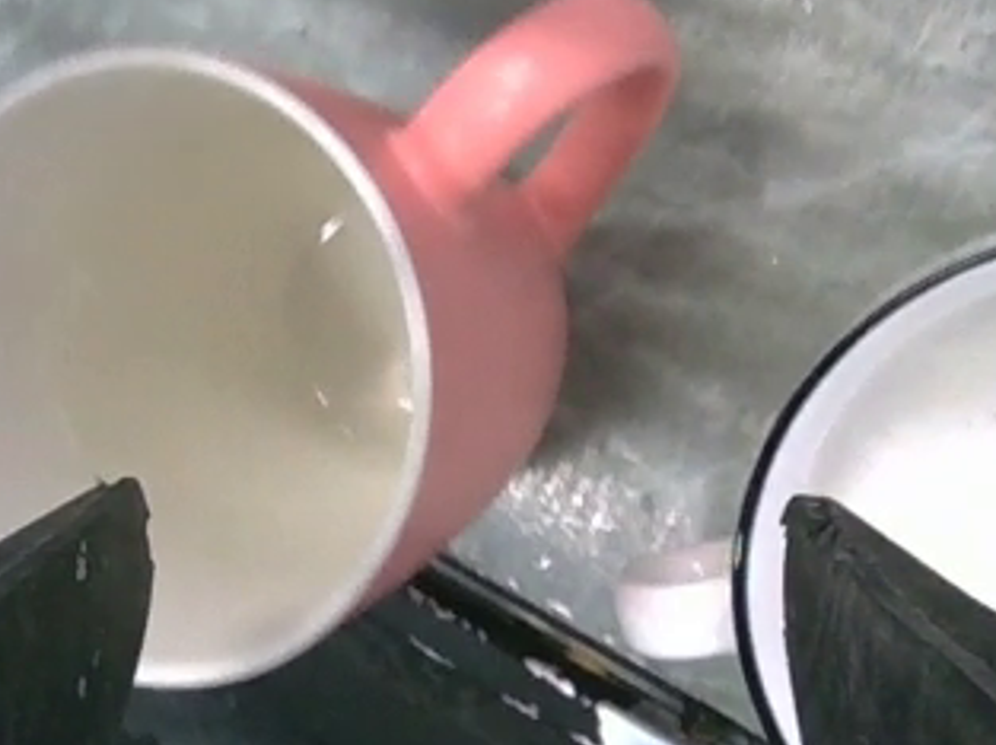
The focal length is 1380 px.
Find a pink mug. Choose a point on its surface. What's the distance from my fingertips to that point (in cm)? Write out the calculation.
Where the fingertips would meet: pixel (455, 524), depth ≈ 14.9 cm
Pink mug: pixel (227, 291), depth ≈ 25.0 cm
Ahead = object depth − fingertip depth = 25.0 − 14.9 = 10.1 cm
Right of the fingertips ≈ -4.5 cm
Down from the fingertips ≈ -2.9 cm
Distance = √(ahead² + right² + down²) = √(10.1² + (-4.5)² + (-2.9)²) = 11.4 cm
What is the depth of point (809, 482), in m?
0.206
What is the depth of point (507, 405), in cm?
20.0
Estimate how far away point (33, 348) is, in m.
0.204
